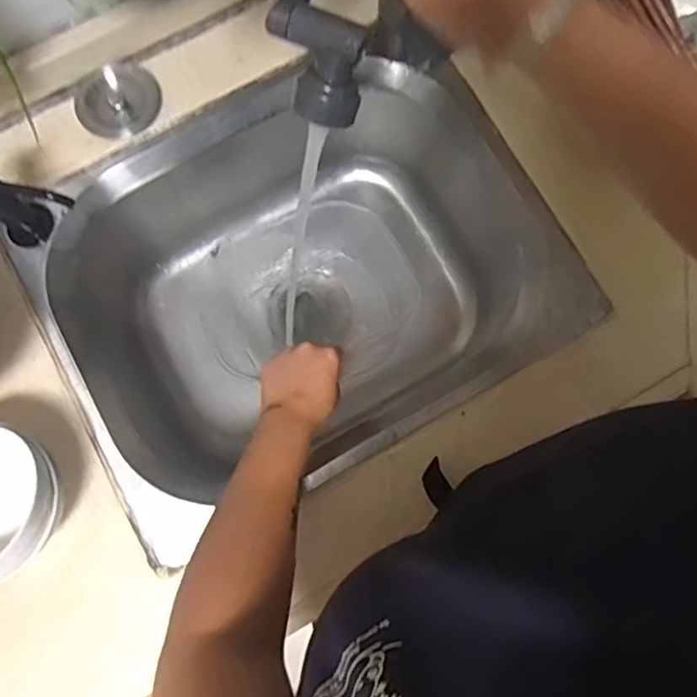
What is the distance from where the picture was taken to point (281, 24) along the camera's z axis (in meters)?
0.39

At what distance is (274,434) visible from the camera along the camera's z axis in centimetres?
49.5

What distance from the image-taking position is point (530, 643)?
21.4 centimetres

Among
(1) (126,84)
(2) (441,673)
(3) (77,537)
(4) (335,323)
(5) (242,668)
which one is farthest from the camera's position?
(4) (335,323)

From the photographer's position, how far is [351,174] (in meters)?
0.79

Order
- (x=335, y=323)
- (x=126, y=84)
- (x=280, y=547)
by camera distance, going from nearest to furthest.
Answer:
(x=280, y=547), (x=126, y=84), (x=335, y=323)

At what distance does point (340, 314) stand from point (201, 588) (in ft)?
1.45

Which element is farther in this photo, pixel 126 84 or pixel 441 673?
pixel 126 84

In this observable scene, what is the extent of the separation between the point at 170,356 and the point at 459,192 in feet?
1.37

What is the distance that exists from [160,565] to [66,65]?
0.51m

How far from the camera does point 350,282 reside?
0.77m

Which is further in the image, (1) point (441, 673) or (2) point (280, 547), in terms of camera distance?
(2) point (280, 547)

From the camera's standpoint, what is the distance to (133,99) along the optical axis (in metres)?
0.61

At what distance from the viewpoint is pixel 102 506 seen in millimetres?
538

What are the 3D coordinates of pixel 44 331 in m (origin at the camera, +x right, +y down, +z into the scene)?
(-0.302, -0.017, 0.573)

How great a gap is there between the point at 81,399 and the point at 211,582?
274mm

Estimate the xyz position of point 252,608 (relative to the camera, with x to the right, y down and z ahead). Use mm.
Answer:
(-60, 163, 369)

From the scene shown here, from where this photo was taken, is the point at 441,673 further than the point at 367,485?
No

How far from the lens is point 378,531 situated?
0.53 metres

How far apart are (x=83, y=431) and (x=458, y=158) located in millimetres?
498

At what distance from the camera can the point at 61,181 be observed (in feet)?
2.00

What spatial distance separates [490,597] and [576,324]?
1.312ft

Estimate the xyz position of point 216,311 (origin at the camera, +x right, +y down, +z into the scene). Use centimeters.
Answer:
(-17.1, -4.8, 74.8)
